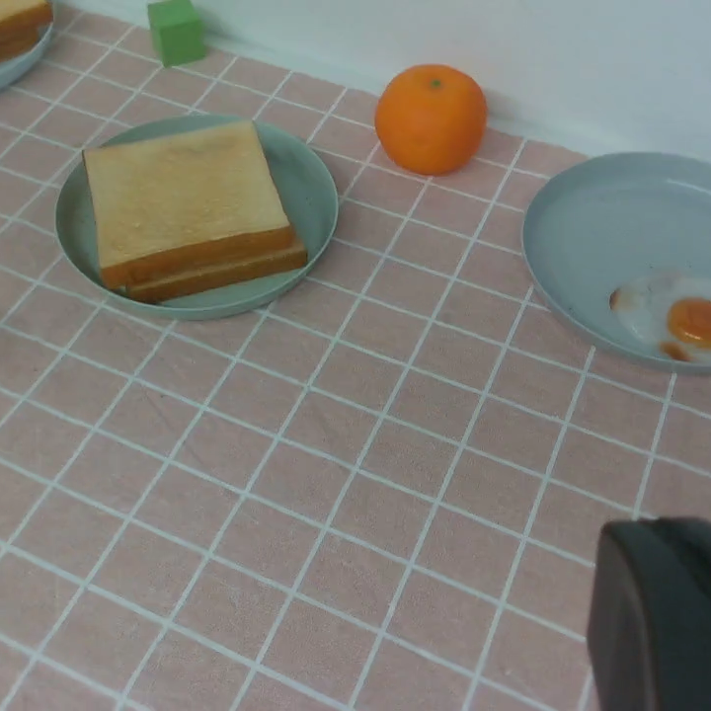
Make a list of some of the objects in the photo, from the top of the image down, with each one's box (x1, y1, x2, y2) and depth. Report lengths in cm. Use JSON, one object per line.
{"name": "orange fruit", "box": [375, 64, 488, 176], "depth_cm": 61.1}
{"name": "gray plate", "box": [55, 115, 339, 320], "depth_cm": 63.3}
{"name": "sandwich", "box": [84, 120, 308, 302], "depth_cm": 55.5}

